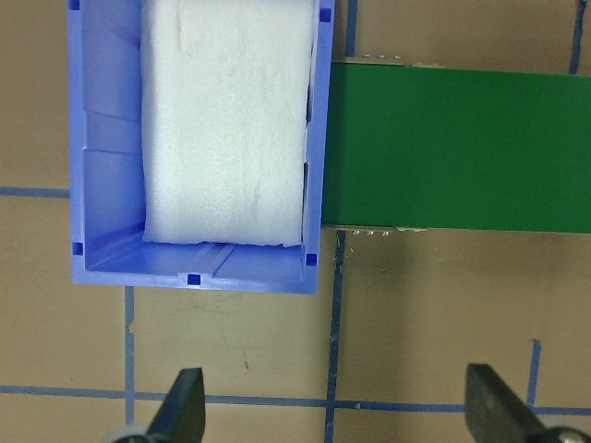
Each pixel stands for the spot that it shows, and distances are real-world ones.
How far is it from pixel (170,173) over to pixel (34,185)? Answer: Around 167 millimetres
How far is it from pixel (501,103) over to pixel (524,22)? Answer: Around 130 millimetres
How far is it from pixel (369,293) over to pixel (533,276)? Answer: Around 189 millimetres
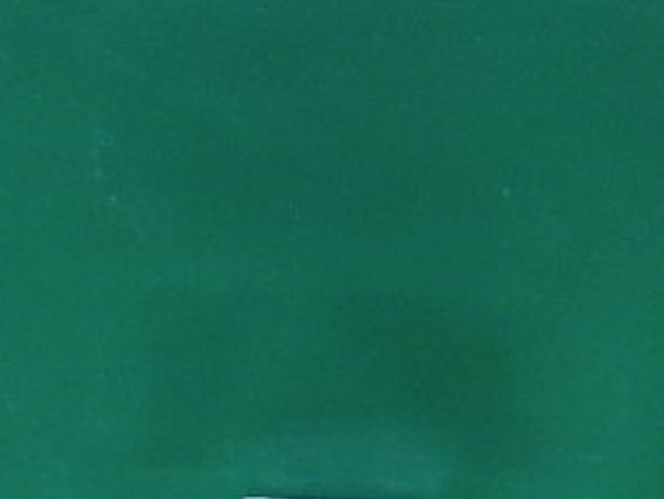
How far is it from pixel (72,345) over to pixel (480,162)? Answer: Around 71 millimetres
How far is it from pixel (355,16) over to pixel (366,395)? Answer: Around 60 millimetres
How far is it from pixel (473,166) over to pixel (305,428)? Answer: Around 50 millimetres
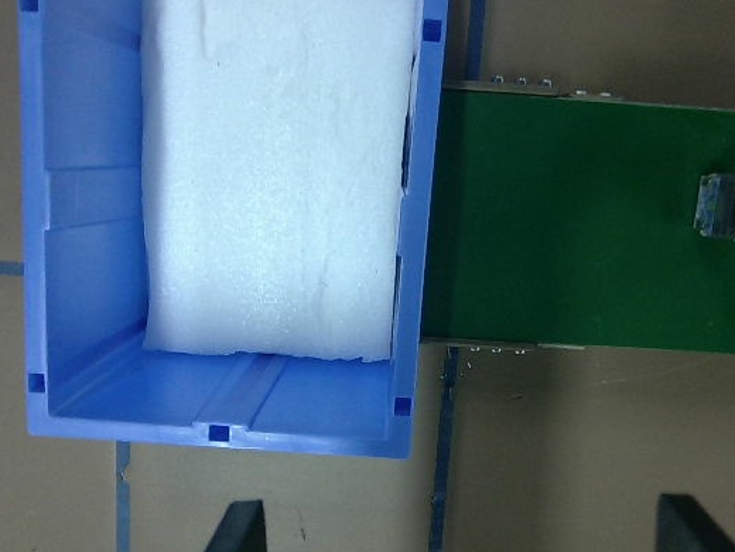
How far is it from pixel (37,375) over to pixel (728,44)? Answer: Around 475 millimetres
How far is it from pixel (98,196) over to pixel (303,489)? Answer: Around 261 millimetres
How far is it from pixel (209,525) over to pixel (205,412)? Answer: Around 192 millimetres
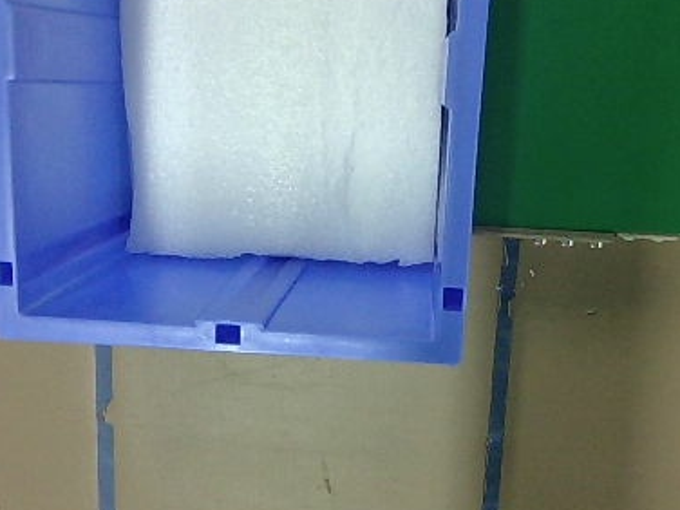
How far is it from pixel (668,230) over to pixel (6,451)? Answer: Around 417 millimetres
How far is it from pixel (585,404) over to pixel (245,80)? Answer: Around 274 millimetres
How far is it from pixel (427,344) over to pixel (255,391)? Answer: Around 190 millimetres
